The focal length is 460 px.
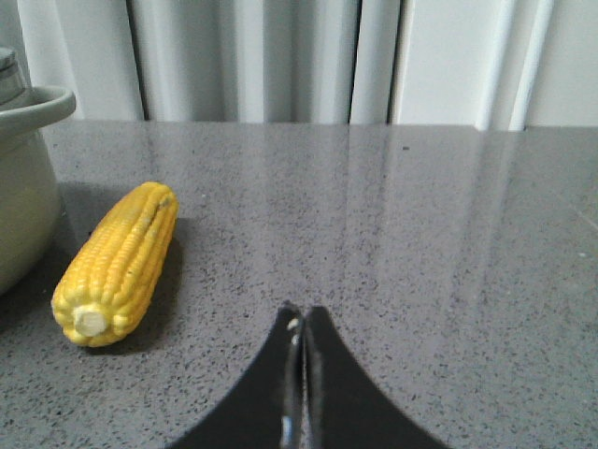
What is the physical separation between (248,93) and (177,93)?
0.328 ft

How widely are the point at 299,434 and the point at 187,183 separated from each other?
1.286 ft

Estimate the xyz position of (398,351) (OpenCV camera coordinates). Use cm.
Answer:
(5.5, 7.8, 26.3)

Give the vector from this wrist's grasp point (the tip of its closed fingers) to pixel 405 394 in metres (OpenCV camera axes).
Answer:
(0.052, 0.060, 0.119)

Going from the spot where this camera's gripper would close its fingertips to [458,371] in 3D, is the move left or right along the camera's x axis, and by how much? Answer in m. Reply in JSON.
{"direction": "right", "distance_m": 0.084}

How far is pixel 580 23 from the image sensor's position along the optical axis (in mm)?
640

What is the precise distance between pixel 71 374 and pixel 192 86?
0.503 meters

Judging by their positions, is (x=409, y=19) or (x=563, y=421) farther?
(x=409, y=19)

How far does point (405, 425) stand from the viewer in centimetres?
6.8

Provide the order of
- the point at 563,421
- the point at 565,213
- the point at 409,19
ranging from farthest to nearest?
the point at 409,19 → the point at 565,213 → the point at 563,421

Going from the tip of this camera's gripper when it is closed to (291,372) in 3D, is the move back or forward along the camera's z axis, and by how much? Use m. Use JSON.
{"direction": "back", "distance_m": 0.033}

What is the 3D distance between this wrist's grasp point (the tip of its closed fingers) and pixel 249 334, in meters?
0.163

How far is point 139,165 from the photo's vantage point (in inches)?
19.84

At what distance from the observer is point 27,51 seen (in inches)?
24.01

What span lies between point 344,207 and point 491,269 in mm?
141

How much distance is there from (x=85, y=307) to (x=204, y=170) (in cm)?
27.5

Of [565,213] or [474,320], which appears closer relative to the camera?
[474,320]

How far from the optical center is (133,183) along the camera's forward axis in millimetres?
459

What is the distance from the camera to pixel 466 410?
0.752 ft

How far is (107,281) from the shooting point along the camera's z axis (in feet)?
0.788

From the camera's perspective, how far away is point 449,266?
1.125 ft

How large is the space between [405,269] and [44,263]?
0.858ft

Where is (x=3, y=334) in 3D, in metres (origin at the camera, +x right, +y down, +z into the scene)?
(-0.173, 0.069, 0.267)

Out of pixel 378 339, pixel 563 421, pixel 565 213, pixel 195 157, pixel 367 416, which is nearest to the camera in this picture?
pixel 367 416

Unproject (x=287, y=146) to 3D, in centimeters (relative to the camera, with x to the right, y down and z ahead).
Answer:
(-1.9, -8.5, 56.9)

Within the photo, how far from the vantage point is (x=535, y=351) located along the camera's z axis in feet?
0.873

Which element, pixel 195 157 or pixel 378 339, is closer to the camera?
pixel 378 339
